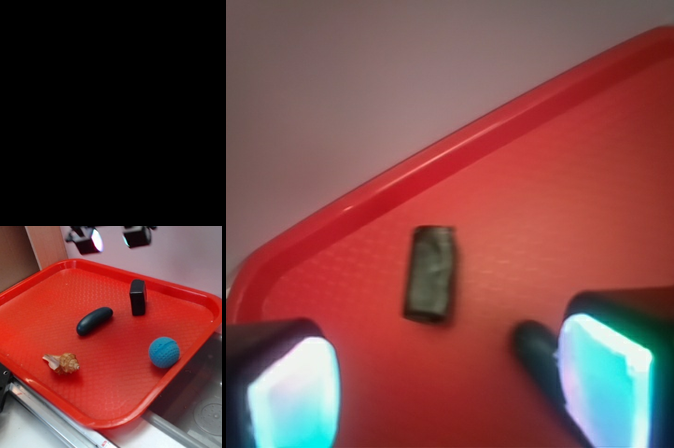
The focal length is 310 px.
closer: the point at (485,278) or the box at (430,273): The box at (430,273)
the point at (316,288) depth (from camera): 199 mm
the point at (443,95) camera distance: 175 mm
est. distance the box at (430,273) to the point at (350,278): 71 mm
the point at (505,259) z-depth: 189 mm
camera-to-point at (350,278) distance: 197 mm
